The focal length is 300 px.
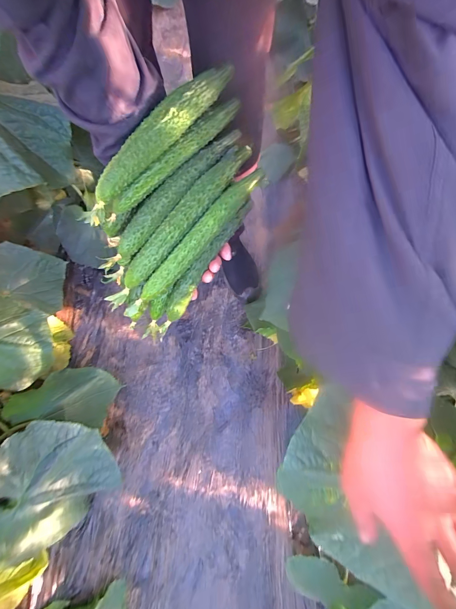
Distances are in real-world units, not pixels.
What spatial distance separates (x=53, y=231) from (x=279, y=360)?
0.826 meters

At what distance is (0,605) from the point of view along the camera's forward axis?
2.157 ft

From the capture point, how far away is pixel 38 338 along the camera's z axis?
66.1 centimetres

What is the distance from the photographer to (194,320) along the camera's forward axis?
36.51 inches

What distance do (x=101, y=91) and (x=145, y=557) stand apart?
98.3 cm

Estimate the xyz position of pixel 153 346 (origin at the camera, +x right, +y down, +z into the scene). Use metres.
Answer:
(-0.226, 0.128, 0.910)

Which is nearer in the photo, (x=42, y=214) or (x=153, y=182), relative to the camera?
(x=153, y=182)

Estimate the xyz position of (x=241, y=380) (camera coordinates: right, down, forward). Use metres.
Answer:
(0.040, 0.224, 0.879)

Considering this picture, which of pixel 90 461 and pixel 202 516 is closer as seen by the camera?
pixel 90 461

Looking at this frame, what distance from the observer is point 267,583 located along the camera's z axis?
28.61 inches

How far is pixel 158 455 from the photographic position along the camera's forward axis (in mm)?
821

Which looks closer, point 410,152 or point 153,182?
point 410,152

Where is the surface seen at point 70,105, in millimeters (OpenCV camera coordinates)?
(-207, -262, 393)

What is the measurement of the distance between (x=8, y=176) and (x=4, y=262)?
0.316m

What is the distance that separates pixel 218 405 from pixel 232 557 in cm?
36.3

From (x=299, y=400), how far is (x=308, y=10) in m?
1.347

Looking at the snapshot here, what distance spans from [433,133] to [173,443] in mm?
858

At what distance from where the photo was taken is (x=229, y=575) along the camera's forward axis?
0.736 meters

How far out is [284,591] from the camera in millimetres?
717

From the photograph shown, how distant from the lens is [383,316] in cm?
22.9

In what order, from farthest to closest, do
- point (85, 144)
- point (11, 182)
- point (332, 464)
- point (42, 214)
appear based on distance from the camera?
point (42, 214) → point (85, 144) → point (11, 182) → point (332, 464)

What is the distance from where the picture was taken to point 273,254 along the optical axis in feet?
3.315

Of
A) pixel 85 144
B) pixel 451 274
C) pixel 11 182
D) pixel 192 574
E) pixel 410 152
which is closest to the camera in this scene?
pixel 410 152
